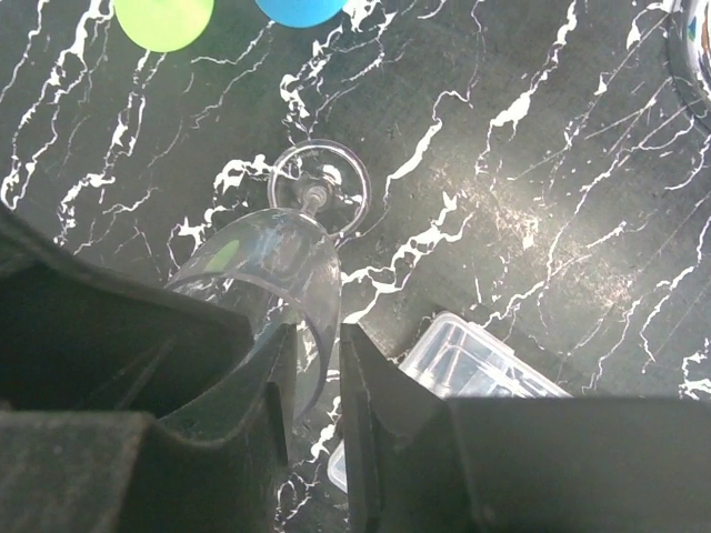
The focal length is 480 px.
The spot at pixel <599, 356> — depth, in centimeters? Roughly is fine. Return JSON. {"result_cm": 33}
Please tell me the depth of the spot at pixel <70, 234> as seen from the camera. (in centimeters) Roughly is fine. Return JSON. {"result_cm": 36}
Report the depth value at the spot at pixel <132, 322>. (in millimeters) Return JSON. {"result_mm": 106}
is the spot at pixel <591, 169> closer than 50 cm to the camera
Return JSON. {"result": true}
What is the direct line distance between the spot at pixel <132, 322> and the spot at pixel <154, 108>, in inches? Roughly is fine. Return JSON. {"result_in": 11}
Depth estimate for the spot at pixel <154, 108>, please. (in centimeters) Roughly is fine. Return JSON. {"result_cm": 34}
